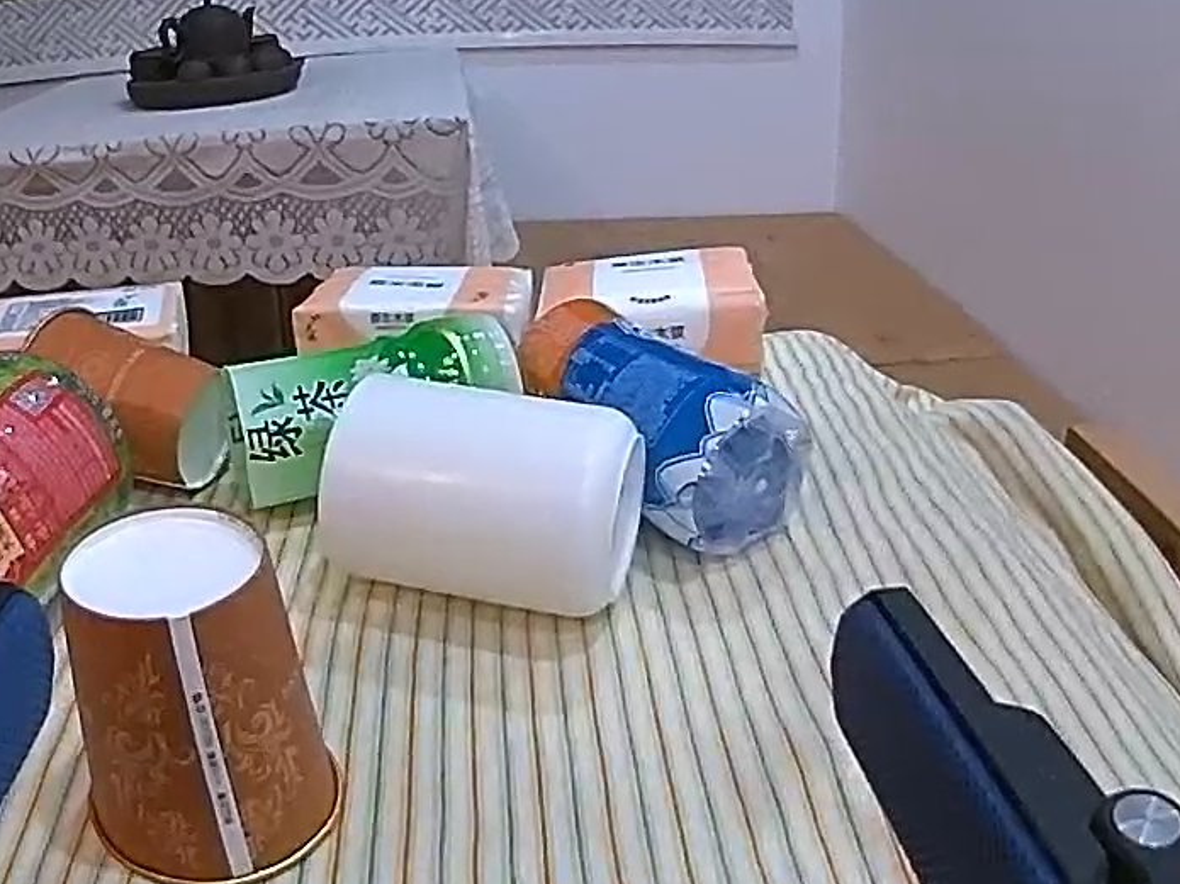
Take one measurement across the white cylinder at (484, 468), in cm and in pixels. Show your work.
Actual span ≈ 6.9 cm
Edges: (464, 596), (497, 392)
Span in the image = √((497 − 464)² + (596 − 392)²) = 207 px
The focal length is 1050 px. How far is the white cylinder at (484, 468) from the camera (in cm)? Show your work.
Depth = focal length × actual span / span in the image = 1050 × 6.9 / 207 = 35.0 cm
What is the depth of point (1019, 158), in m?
1.228
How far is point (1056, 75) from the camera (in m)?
1.114
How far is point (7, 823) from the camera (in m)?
0.257
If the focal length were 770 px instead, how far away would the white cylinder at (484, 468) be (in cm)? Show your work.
Depth = focal length × actual span / span in the image = 770 × 6.9 / 207 = 25.7 cm
